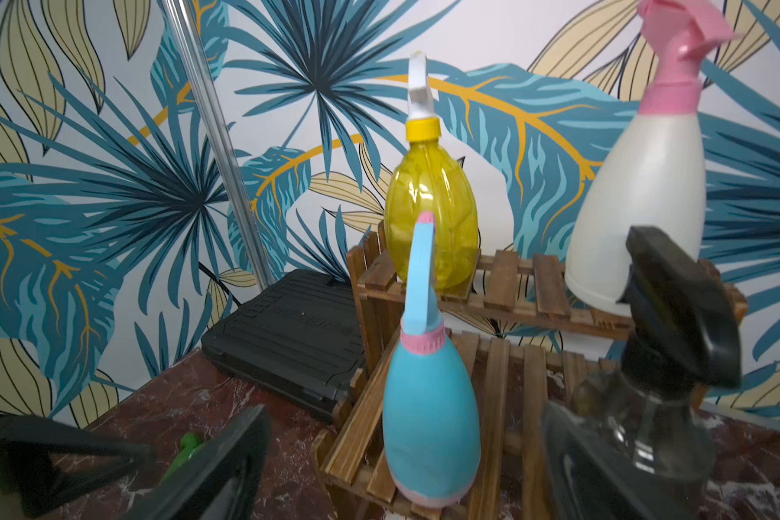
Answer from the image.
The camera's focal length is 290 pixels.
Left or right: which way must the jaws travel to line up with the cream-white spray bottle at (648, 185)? right
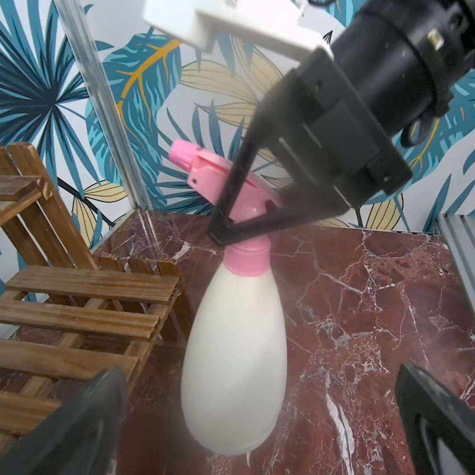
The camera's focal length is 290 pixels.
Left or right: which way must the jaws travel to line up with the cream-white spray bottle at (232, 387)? left
